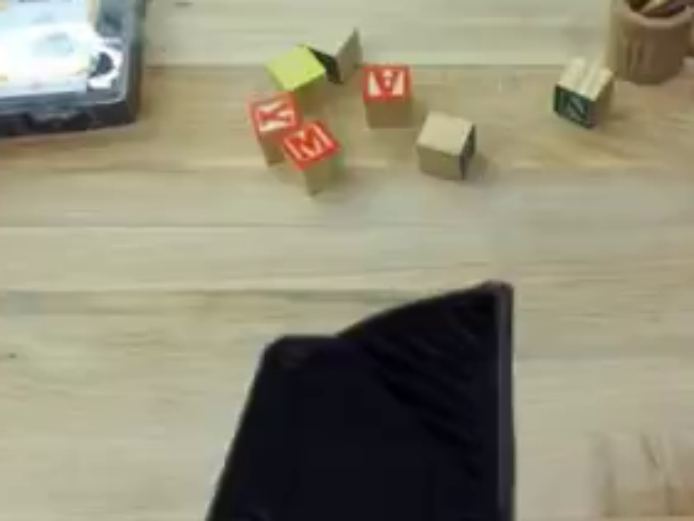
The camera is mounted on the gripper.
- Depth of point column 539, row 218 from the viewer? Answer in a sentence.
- The depth of point column 539, row 218 is 0.566 meters.
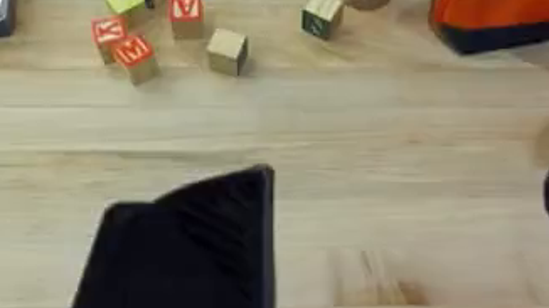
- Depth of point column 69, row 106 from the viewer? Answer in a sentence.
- The depth of point column 69, row 106 is 0.569 meters.
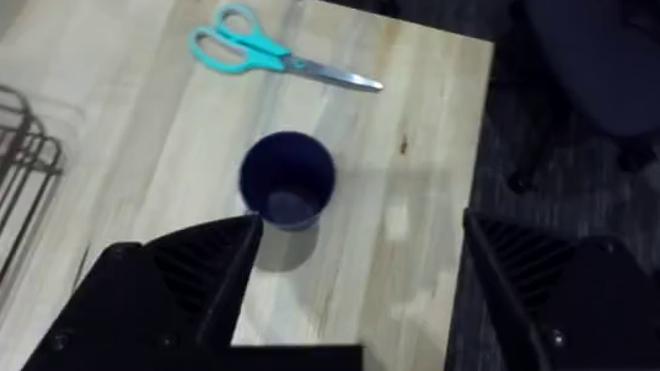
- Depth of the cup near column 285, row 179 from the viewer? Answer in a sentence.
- The depth of the cup near column 285, row 179 is 0.438 meters.
